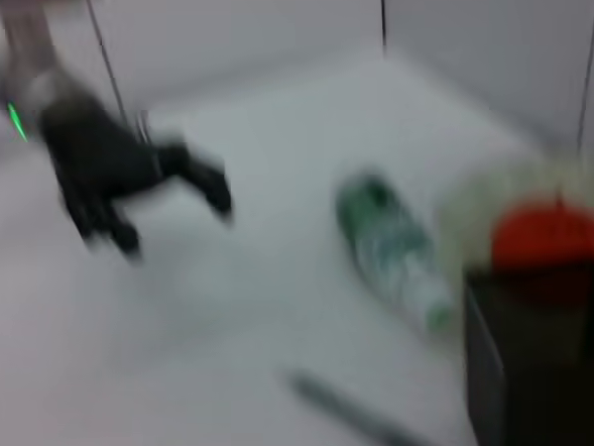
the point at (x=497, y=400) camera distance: 31.1 centimeters
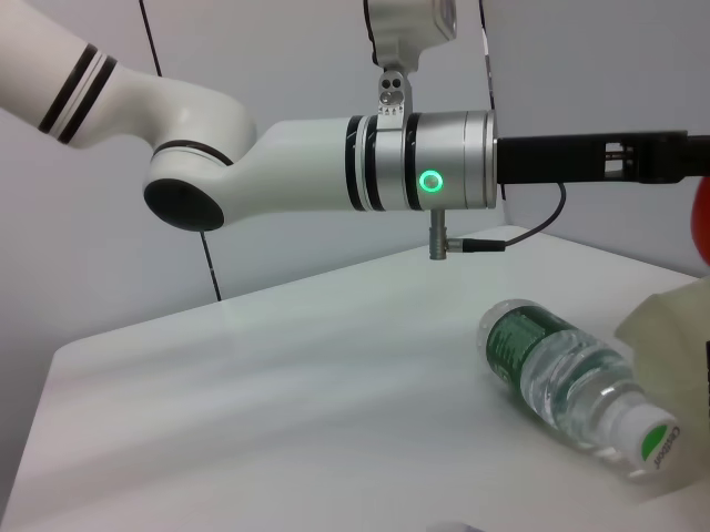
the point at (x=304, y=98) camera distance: 82.3 centimeters
